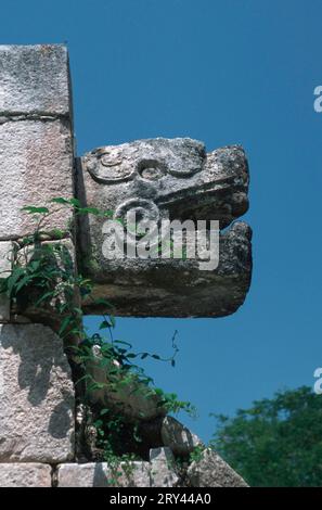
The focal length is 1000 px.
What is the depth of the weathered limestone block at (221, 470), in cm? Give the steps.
Edges: (187, 476), (242, 477)
Actual size ≈ 25.2 cm
Size in the image = √((242 - 187)² + (477 - 476)²) = 55 px
Distance from the camera = focal length × actual size / size in the image = 1000 × 25.2 / 55 = 458.2 cm
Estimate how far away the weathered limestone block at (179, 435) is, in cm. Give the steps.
Edges: (163, 418), (202, 449)
Actual size ≈ 23.6 cm
Size in the image = √((202 - 163)² + (449 - 418)²) = 50 px
Distance from the camera = focal length × actual size / size in the image = 1000 × 23.6 / 50 = 472.0 cm
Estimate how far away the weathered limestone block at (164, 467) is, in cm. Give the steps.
Edges: (163, 447), (163, 487)
Actual size ≈ 17.6 cm
Size in the image = 487 - 447 = 40 px
Distance from the camera = focal length × actual size / size in the image = 1000 × 17.6 / 40 = 440.0 cm
